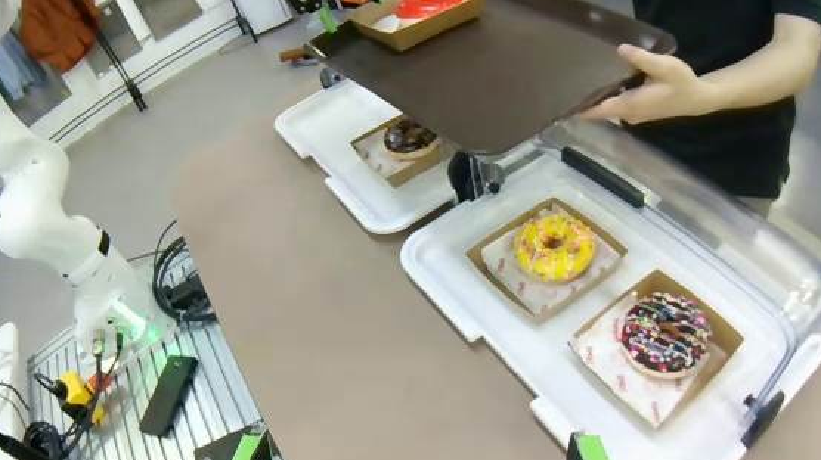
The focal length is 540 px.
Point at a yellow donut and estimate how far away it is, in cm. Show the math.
Location: (554, 248)
Opposite edges: (514, 247), (594, 247)
Apparent span = 594 - 514 = 80 px
Actual span ~ 9.4 cm
Distance from the camera = focal length * actual span / apparent span = 540 * 9.4 / 80 = 63.5 cm
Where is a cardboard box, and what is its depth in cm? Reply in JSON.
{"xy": [474, 252], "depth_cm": 63.7}
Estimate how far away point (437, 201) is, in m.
0.710
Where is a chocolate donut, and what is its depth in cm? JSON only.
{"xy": [665, 332], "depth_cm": 48.3}
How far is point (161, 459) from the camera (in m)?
0.776
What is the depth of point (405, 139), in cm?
81.6
